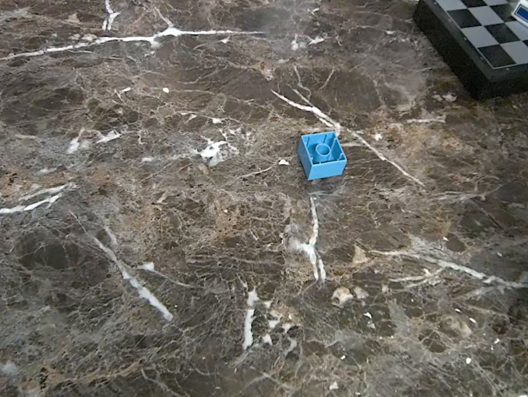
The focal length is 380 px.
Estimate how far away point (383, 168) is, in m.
0.355
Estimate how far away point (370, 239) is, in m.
0.315
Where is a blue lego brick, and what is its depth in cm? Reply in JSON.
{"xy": [321, 155], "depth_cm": 32.7}
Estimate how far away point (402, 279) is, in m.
0.299
